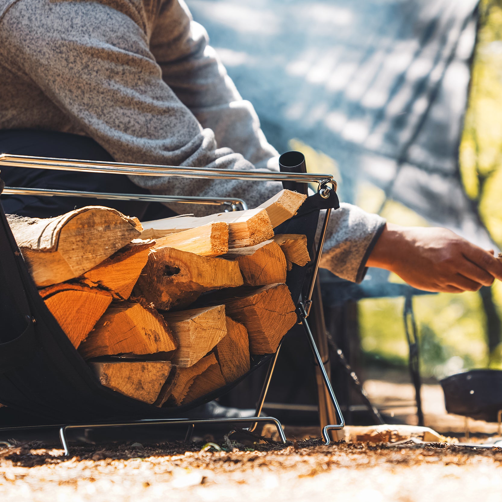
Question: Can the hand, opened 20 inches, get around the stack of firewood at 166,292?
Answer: Yes

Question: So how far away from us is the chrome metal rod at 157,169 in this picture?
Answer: Roughly 30.0 inches

